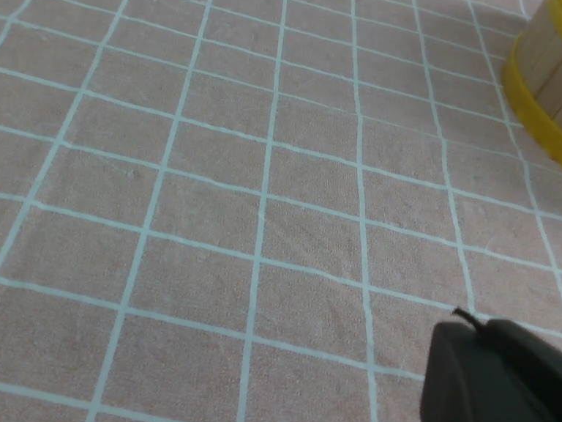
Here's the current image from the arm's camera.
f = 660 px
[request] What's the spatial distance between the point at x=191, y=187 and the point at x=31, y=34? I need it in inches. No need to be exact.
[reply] 5 in.
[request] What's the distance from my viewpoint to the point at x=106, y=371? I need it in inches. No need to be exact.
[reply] 9 in.
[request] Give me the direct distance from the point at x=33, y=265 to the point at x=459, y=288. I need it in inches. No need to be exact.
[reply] 7 in.
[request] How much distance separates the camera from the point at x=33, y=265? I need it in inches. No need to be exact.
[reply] 9 in.
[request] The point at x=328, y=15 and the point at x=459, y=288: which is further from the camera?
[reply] The point at x=328, y=15.
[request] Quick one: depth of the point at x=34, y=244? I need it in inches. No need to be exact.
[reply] 10 in.
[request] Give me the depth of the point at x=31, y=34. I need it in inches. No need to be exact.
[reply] 14 in.
